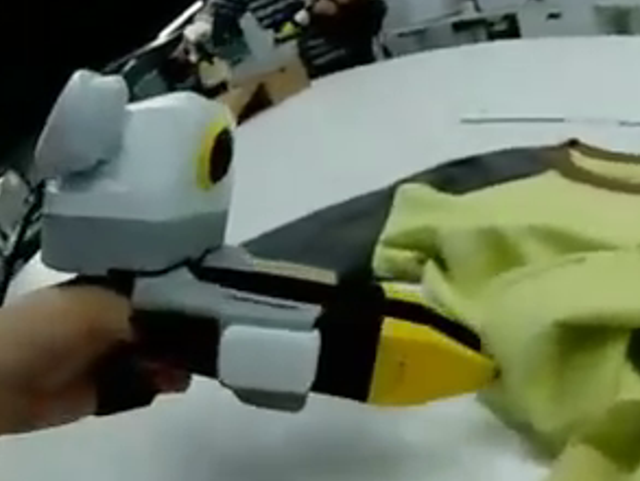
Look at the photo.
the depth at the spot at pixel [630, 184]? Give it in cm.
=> 25.3 centimetres
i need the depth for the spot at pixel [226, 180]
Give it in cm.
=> 18.6 centimetres
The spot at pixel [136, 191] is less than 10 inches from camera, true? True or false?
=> true
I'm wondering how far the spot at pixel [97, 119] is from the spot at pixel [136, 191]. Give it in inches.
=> 1.1 inches
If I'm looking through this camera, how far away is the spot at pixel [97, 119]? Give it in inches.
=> 5.4 inches
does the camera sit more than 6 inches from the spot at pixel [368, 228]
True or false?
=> true
